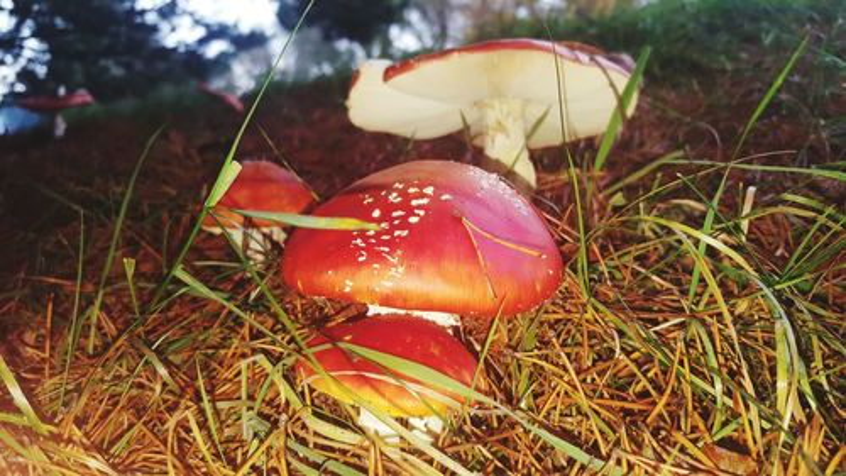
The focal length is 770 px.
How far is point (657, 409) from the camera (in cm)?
25.0
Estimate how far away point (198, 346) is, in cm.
30.4
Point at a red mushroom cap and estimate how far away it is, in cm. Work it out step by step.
Pixel: (428, 243)
Opposite edges: (290, 243), (557, 249)
Span in pixels = sqrt((557 - 290)**2 + (249 - 243)**2) = 267 px
Physical span ~ 8.7 cm
Depth = focal length * physical span / span in pixels = 770 * 8.7 / 267 = 25.1 cm
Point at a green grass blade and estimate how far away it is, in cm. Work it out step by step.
Pixel: (474, 397)
Opposite edges: (339, 343), (613, 471)
Span in pixels = sqrt((613 - 339)**2 + (471 - 343)**2) = 302 px
Physical span ~ 9.5 cm
Depth = focal length * physical span / span in pixels = 770 * 9.5 / 302 = 24.2 cm
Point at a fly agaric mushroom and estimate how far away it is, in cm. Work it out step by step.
Pixel: (496, 97)
Opposite edges: (347, 100), (635, 100)
Span in pixels = 635 - 347 = 288 px
Physical span ~ 14.6 cm
Depth = focal length * physical span / span in pixels = 770 * 14.6 / 288 = 39.0 cm
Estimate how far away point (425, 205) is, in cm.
25.5
